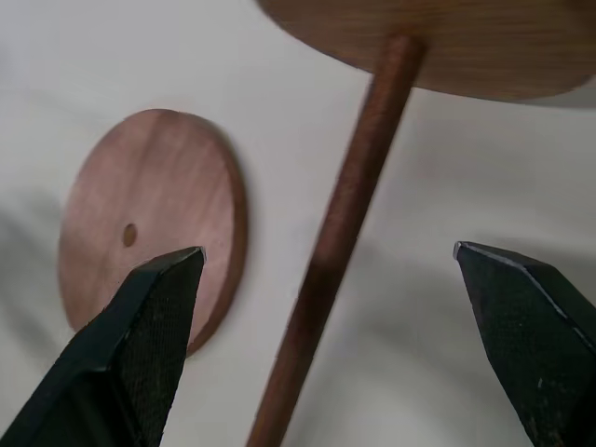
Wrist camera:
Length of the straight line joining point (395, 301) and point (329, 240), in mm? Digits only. 36
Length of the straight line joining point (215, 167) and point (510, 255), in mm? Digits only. 136
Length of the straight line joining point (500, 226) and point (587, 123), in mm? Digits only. 41
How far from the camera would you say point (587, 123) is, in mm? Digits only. 114
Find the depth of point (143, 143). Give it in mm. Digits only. 210
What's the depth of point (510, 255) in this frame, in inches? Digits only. 3.2
